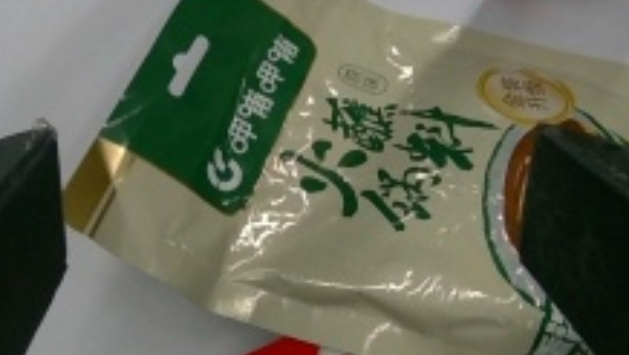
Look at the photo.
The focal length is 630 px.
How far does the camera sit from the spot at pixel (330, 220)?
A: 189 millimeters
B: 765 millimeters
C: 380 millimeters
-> A
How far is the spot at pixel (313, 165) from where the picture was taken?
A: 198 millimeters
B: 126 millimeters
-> A
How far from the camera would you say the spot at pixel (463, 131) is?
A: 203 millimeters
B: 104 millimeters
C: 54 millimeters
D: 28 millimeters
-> A
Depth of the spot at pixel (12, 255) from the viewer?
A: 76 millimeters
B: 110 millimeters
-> A
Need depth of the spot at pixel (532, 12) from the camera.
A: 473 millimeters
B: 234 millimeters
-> B
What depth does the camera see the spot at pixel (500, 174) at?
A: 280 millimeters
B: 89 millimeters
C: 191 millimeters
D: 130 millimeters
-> C
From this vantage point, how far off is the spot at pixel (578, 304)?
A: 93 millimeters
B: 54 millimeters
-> A
